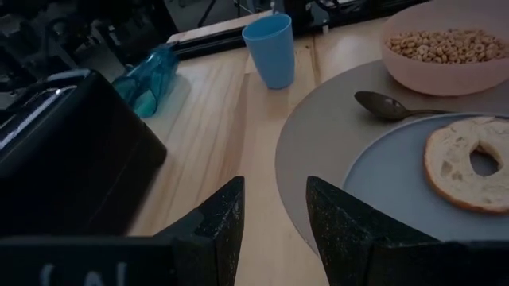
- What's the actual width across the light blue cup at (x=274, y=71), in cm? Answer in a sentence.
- In reality, the light blue cup at (x=274, y=71) is 6.5 cm wide.
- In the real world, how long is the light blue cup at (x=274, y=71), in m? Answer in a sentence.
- At full length, the light blue cup at (x=274, y=71) measures close to 0.113 m.
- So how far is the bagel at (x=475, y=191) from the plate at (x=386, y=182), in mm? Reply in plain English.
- Straight-line distance, the bagel at (x=475, y=191) to the plate at (x=386, y=182): 74 mm.
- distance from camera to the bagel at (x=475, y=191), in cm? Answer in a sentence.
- The bagel at (x=475, y=191) lies at roughly 23.1 cm from the camera.
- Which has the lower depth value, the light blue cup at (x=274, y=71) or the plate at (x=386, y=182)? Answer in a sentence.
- Looking at the light blue cup at (x=274, y=71) and the plate at (x=386, y=182), what sits nearer the lens is the plate.
